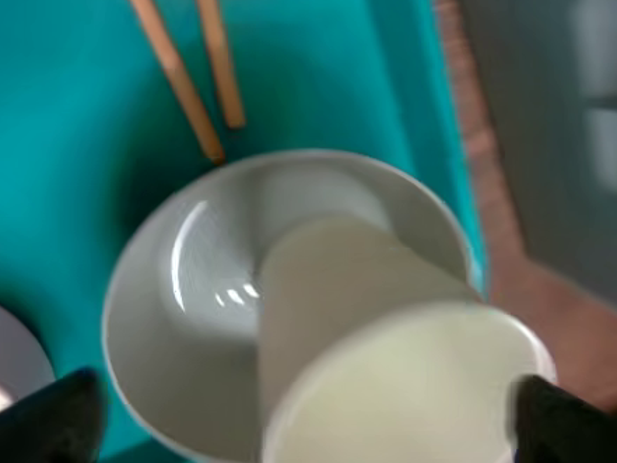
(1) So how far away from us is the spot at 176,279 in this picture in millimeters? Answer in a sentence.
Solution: It's 175 mm away.
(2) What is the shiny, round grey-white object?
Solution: It is a bowl.
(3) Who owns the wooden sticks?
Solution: I can't tell from the photo who owns them.
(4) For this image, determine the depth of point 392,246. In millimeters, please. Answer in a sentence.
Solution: The camera is 140 mm from point 392,246.
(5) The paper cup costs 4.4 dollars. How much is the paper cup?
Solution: 4.4 dollars
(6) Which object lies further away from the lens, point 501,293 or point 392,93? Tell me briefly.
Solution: Farther: point 501,293
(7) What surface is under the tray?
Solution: A reddish-brown surface
